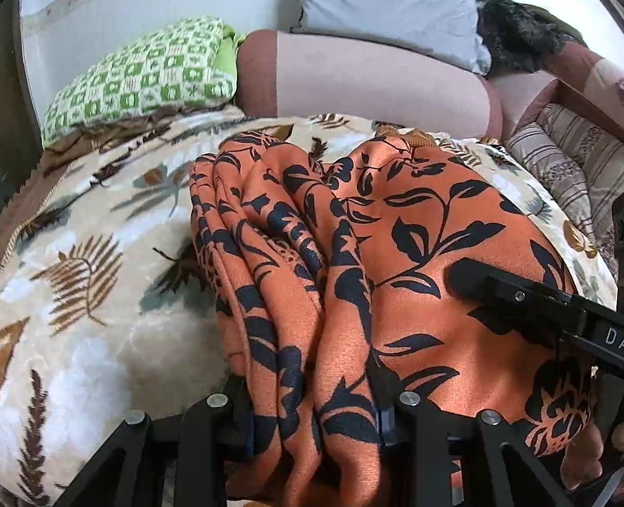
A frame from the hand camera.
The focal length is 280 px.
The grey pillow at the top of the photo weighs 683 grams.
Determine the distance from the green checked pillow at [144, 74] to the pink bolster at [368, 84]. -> roughly 494 mm
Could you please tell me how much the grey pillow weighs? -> 683 grams
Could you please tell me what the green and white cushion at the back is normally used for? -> Resting or supporting the head
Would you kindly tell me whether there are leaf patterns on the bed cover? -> Yes, there are.
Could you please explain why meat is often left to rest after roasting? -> Resting lets the juices settle back through the meat, so it stays moist when sliced.
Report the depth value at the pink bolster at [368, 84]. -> Estimated at 560 mm.
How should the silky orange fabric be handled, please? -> Grip it gently to avoid snags.
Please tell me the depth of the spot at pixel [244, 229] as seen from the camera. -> The depth is 117 mm.
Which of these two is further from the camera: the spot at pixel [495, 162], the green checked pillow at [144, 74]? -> The spot at pixel [495, 162] is farther.
